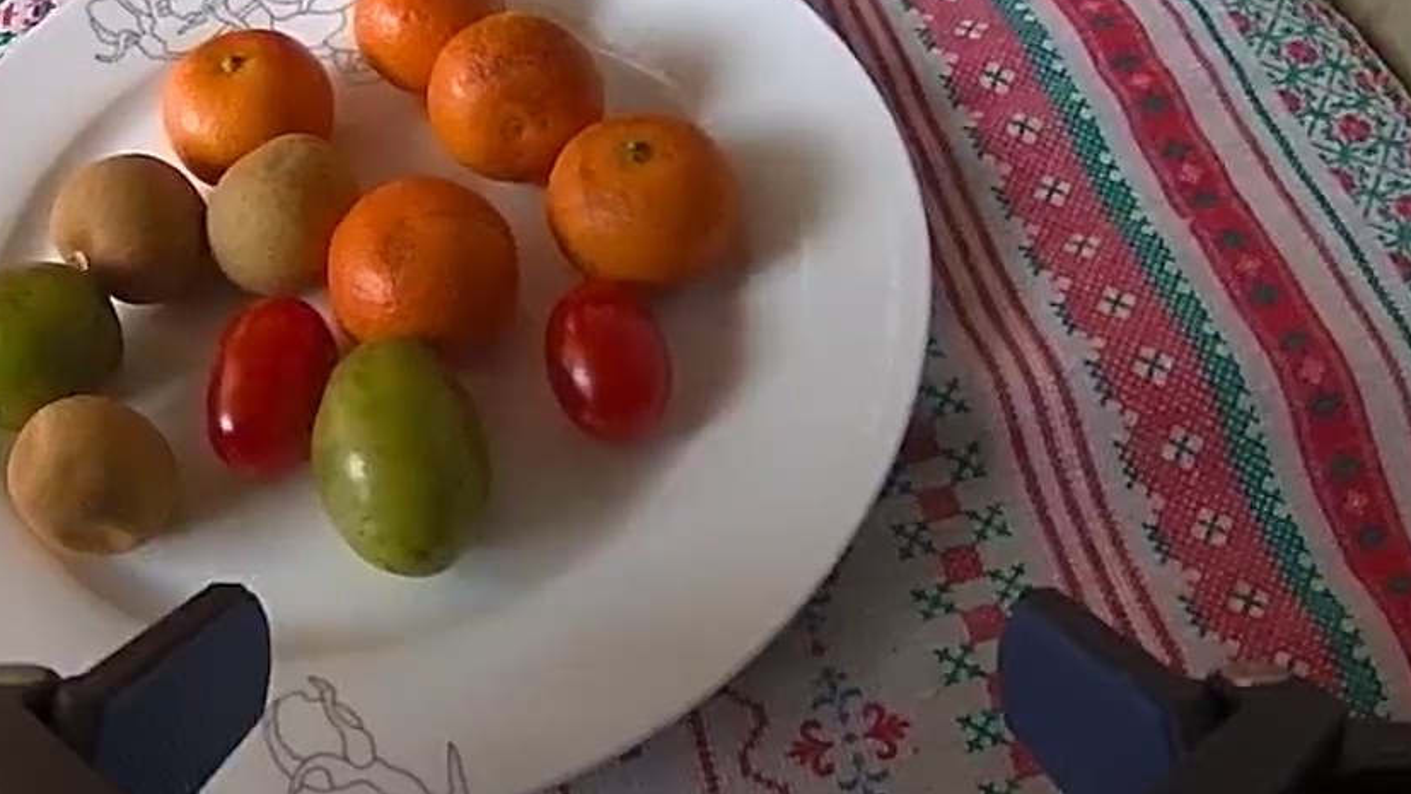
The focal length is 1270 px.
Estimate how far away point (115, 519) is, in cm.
18.8
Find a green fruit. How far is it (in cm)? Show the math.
Location: (398, 448)
Edges: (373, 344), (427, 573)
Apparent size = sqrt((427 - 373)**2 + (573 - 344)**2) = 235 px
True size ~ 3.5 cm
Depth = focal length * true size / apparent size = 1270 * 3.5 / 235 = 18.9 cm
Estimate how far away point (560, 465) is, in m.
0.204
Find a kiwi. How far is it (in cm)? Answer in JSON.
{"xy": [123, 216], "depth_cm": 21.5}
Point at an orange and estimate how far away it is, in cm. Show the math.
Location: (645, 209)
Edges: (546, 200), (737, 200)
Apparent size = 737 - 546 = 191 px
True size ~ 3.2 cm
Depth = focal length * true size / apparent size = 1270 * 3.2 / 191 = 21.3 cm
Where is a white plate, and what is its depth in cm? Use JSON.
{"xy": [616, 586], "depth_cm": 18.8}
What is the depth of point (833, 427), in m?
0.197
